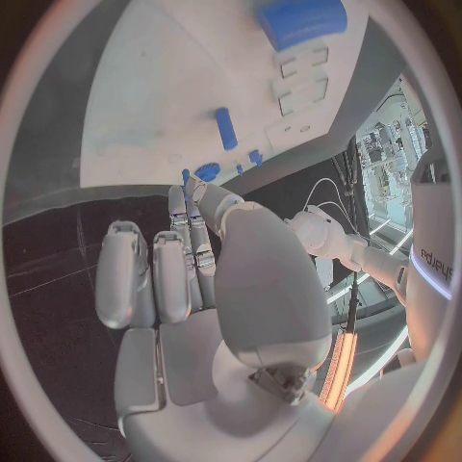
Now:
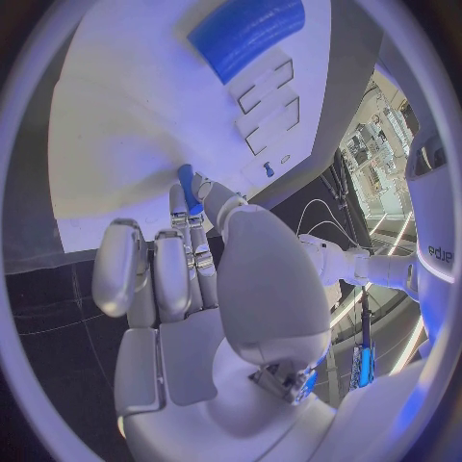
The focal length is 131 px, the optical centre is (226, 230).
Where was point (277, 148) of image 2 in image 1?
[300, 117]
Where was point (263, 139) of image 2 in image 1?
[292, 103]
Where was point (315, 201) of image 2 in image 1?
[326, 180]
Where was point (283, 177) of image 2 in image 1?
[299, 147]
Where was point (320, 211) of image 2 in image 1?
[330, 191]
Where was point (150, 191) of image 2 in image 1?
[183, 127]
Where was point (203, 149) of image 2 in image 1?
[239, 99]
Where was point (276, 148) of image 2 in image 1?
[299, 116]
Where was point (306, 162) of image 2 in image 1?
[322, 139]
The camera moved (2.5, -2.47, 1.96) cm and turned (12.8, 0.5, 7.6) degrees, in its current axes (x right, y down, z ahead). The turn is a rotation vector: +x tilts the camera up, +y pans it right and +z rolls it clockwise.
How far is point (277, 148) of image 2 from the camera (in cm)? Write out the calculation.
Same point in image 1: (300, 117)
Lens distortion: too large to triangulate
Depth ≈ 18.7 cm
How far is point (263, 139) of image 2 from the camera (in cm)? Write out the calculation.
Same point in image 1: (292, 103)
Lens distortion: too large to triangulate
Depth ≈ 13.0 cm
